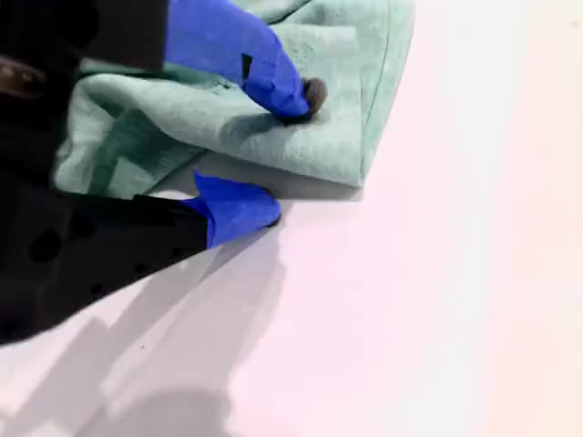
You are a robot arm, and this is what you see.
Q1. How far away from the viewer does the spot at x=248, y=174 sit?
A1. About 16.5 cm from the camera.

